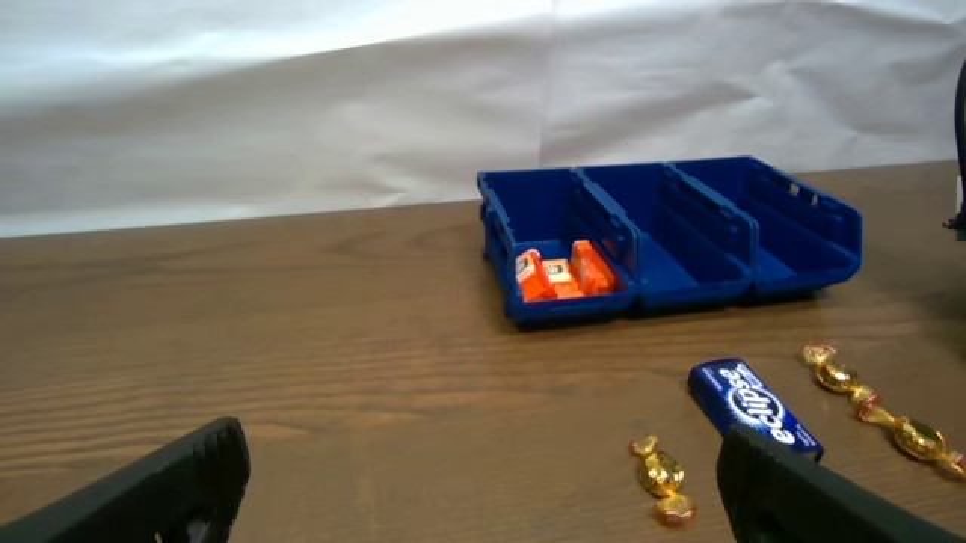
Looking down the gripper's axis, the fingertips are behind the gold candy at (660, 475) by 12.9 centimetres.
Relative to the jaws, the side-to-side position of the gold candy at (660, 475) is 9.7 centimetres to the right.
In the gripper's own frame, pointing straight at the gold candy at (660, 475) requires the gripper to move down.
